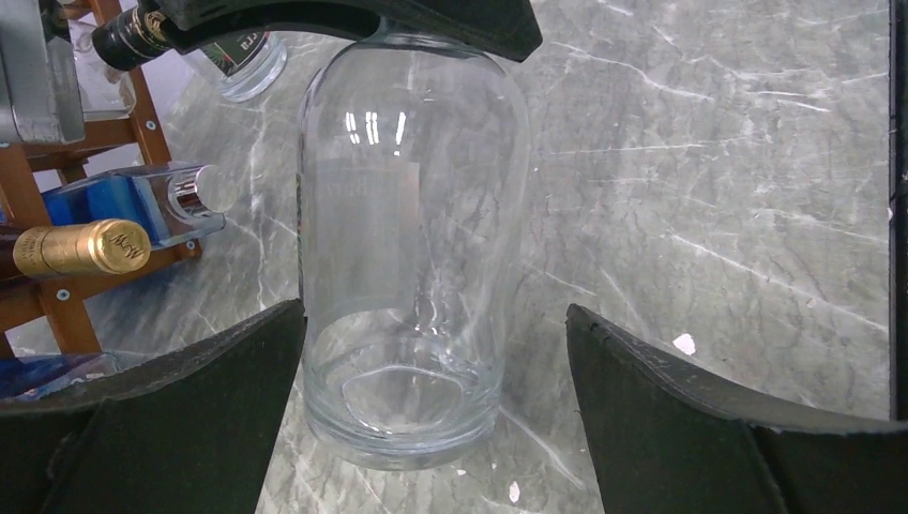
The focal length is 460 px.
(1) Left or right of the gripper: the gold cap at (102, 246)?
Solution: left
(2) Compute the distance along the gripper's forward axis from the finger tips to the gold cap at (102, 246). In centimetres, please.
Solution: 6.6
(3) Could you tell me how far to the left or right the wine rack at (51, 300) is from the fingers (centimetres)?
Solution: left by 26.4
